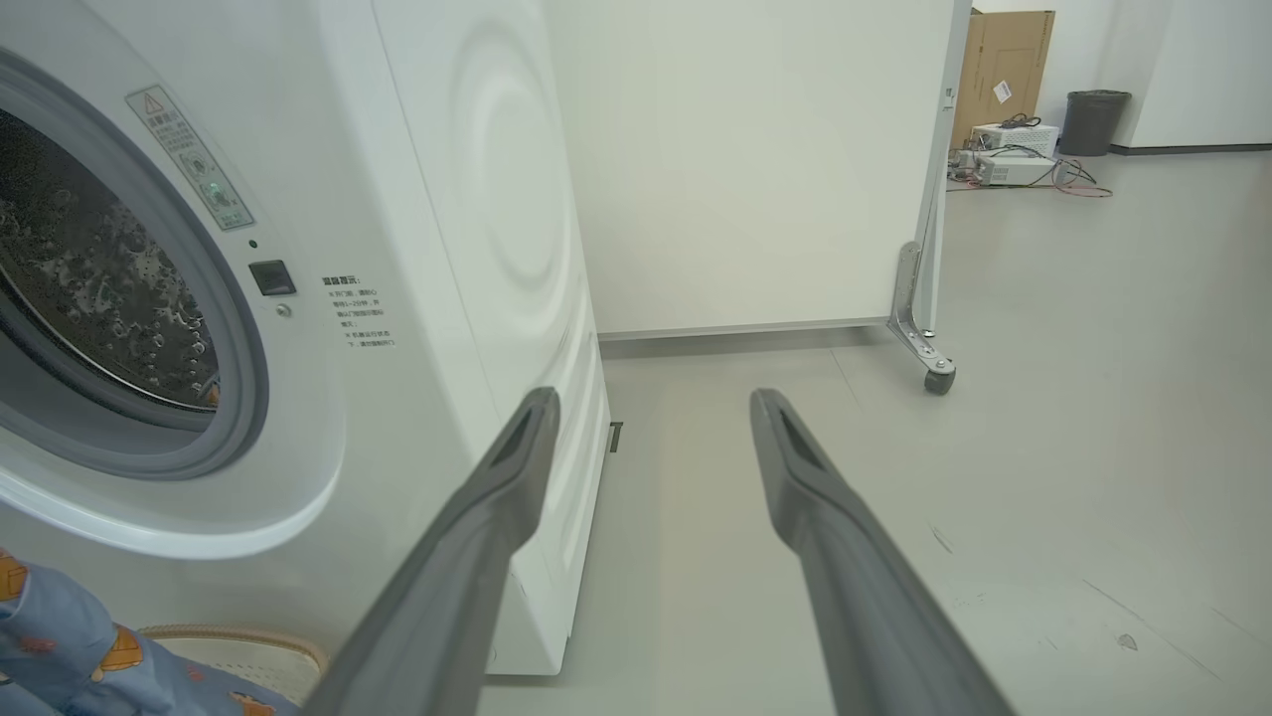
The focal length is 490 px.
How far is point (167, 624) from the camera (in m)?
0.456
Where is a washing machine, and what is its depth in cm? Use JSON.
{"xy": [298, 304], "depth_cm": 29.7}
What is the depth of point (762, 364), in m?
1.060
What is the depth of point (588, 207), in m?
0.910
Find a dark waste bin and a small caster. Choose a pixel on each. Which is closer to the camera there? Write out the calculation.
Dark waste bin: pixel (1097, 105), depth ≈ 277.4 cm
Small caster: pixel (938, 381), depth ≈ 87.2 cm
Comparison: 87.2 < 277.4
Closer to the camera: small caster
